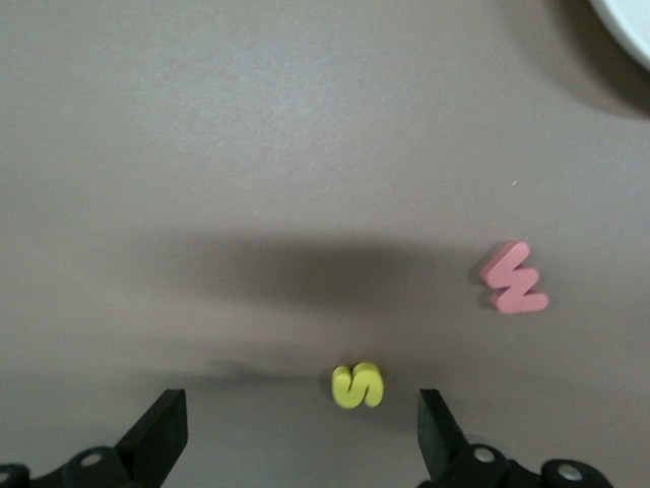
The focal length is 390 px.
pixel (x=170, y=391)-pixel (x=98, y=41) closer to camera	Pixel (x=170, y=391).
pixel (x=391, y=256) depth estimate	7.4 inches.
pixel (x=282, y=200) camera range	7.1 inches.
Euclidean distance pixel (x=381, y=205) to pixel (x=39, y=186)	6.1 inches.
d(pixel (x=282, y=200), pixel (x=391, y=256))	2.3 inches.
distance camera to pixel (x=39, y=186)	6.9 inches.
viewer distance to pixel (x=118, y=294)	7.3 inches.
